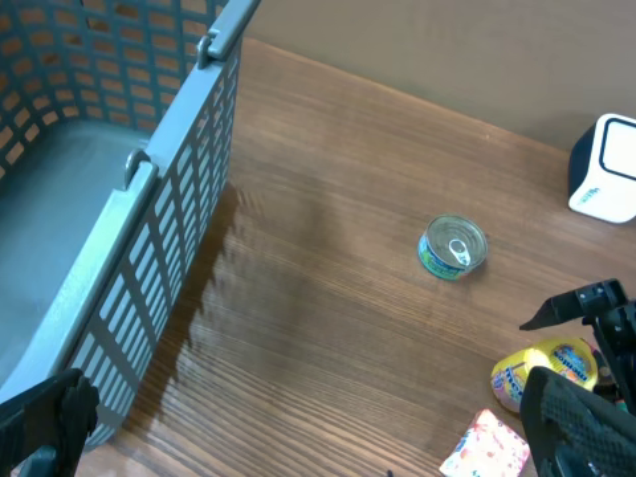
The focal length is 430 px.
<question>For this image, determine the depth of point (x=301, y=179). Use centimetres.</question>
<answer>57.3 cm</answer>
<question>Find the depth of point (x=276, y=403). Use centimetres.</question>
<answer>42.0 cm</answer>
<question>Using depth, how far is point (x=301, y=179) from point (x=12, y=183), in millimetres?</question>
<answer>335 mm</answer>
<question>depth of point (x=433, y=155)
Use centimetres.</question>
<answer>63.0 cm</answer>
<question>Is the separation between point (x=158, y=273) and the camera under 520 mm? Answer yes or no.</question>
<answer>yes</answer>
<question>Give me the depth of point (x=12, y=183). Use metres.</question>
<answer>0.465 m</answer>
